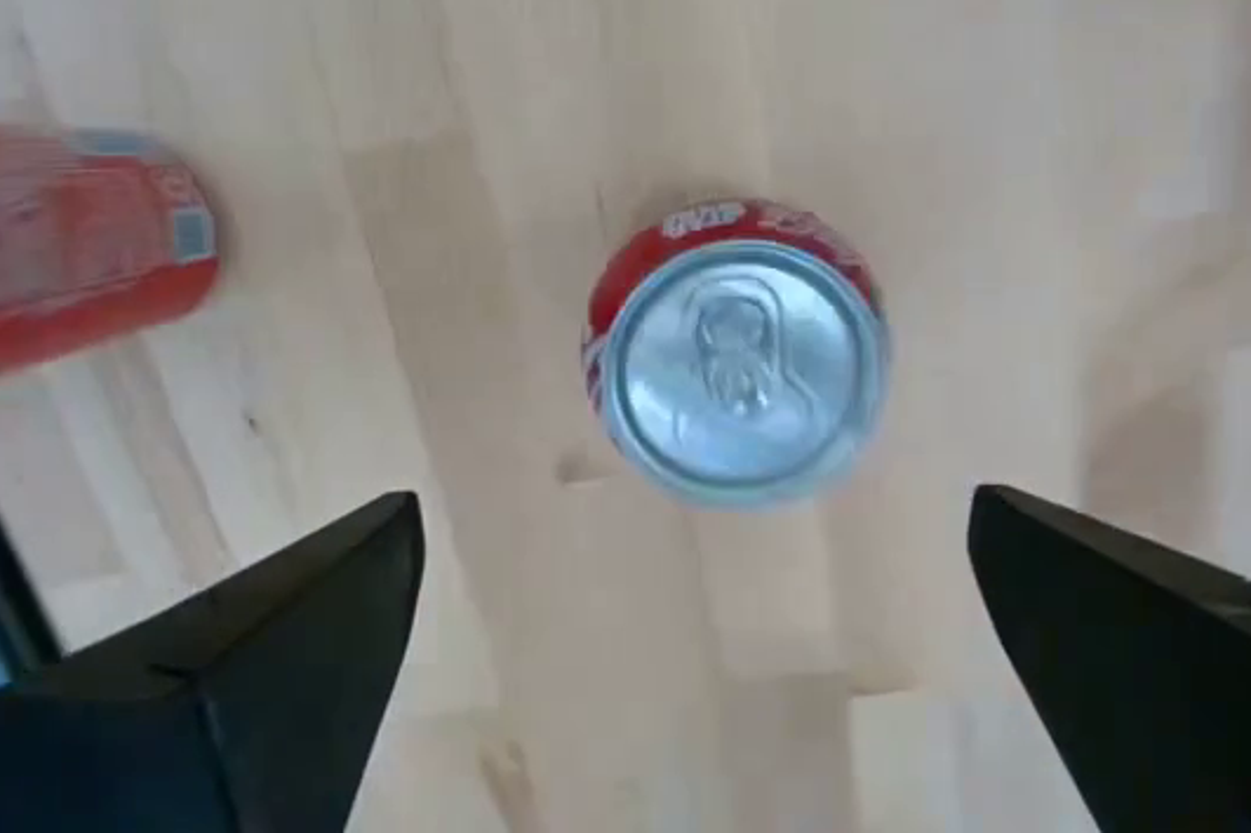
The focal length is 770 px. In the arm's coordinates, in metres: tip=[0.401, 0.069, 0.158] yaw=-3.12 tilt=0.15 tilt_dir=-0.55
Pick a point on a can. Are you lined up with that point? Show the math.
Can: at (737, 358)
Spot straight below the gripper: (705, 443)
Error right in the picture: about 0.006 m
Error up in the picture: about 0.017 m
Picture right, in the arm's axes = (cos(yaw), sin(yaw)) = (cos(-3.12), sin(-3.12)) = (-1.000, -0.022)
Picture up, in the arm's axes = (-sin(yaw), cos(yaw)) = (0.022, -1.000)
Move = error right * picture right + error up * picture up = 0.006 * (-1.000, -0.022) + 0.017 * (0.022, -1.000) = (-0.006, -0.017) m
New position = tip + move = (0.401, 0.069) + (-0.006, -0.017) = (0.395, 0.052) m
Distance to move = sqrt((-0.006)^2 + (-0.017)^2) = 0.018 m
Lined up (within 0.02 m)? 0.018 < 0.02, so yes
